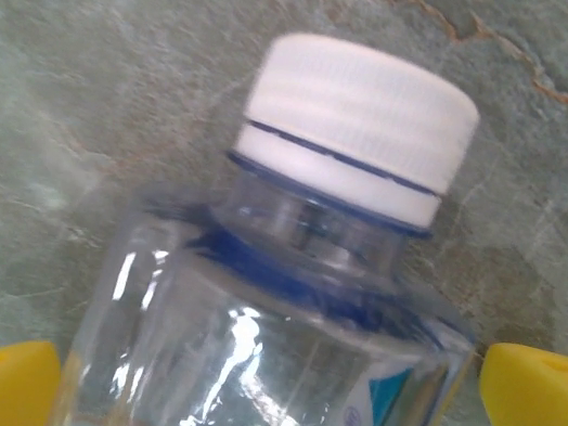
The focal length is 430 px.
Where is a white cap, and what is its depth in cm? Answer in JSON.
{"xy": [351, 121], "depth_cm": 8.1}
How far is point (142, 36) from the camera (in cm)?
9.5
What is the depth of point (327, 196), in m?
0.08
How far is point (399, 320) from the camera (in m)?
0.09
